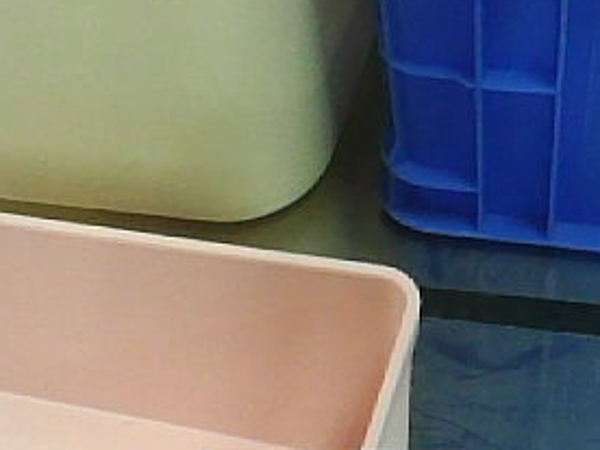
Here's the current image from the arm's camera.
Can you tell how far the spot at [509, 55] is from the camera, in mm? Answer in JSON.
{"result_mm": 403}
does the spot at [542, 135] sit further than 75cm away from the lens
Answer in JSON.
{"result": false}
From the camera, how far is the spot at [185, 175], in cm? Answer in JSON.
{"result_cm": 46.2}
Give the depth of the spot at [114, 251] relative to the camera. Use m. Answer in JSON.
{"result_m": 0.351}
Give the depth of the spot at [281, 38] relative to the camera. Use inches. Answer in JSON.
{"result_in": 16.4}
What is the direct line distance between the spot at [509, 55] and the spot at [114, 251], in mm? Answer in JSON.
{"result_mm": 165}
